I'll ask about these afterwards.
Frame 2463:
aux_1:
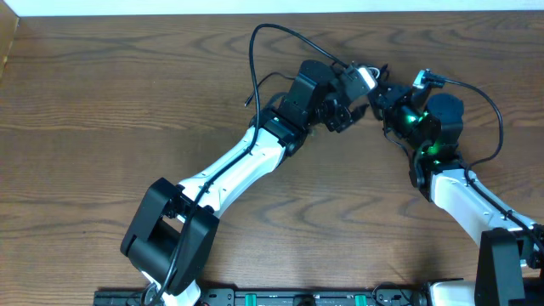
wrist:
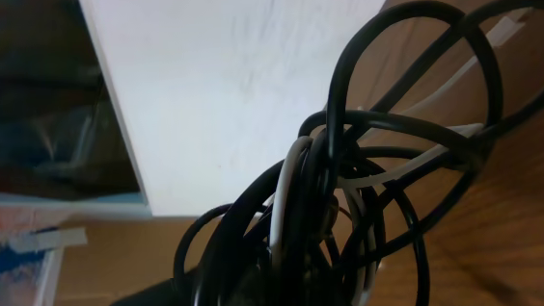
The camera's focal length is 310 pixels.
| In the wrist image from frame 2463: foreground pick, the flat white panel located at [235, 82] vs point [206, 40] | point [206, 40] |
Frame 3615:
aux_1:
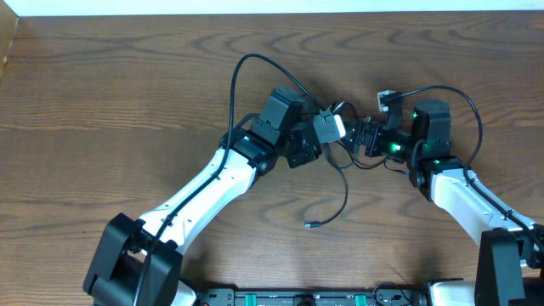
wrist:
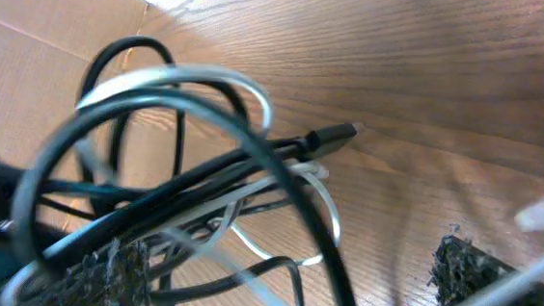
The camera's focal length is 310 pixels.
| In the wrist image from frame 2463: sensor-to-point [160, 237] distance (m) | 0.977 |
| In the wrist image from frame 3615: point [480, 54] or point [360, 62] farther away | point [360, 62] |
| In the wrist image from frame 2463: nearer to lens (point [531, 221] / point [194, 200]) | point [531, 221] |
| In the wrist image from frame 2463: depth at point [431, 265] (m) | 0.292 |
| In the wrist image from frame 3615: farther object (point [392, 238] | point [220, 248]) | point [220, 248] |
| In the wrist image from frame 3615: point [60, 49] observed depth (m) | 0.784 |
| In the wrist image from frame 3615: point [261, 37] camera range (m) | 0.382 |
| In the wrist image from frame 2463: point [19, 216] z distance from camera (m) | 0.922 |
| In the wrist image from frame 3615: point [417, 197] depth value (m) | 0.189 |
